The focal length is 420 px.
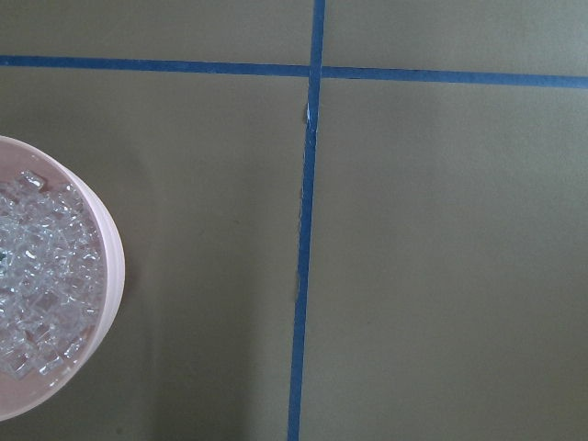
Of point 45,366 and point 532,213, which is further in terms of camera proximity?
point 532,213

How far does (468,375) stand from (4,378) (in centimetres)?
38.2

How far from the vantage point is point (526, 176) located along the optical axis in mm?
367

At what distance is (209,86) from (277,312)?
0.696 ft

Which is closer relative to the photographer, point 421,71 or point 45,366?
point 45,366

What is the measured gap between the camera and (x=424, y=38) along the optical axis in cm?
37.6

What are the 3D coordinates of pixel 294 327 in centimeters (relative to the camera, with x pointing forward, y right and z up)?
(37.3, -0.1, -9.5)

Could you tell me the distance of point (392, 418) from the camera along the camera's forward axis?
36.6 cm

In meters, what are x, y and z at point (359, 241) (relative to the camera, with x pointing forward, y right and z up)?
(0.373, 0.057, -0.019)

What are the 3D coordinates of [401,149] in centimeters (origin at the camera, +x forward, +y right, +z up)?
(37.4, 9.3, 6.1)

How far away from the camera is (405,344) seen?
36.8 centimetres

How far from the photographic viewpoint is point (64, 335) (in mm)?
343

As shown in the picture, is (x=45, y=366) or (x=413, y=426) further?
(x=413, y=426)

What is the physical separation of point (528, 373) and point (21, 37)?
54.8 centimetres

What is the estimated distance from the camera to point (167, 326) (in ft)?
1.24

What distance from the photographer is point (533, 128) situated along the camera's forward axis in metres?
0.37

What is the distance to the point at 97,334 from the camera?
294mm

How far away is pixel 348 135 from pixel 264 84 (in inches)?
3.51

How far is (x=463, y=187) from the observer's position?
370 mm

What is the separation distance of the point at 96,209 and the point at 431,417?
0.32 meters

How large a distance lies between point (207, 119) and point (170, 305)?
17.0 cm
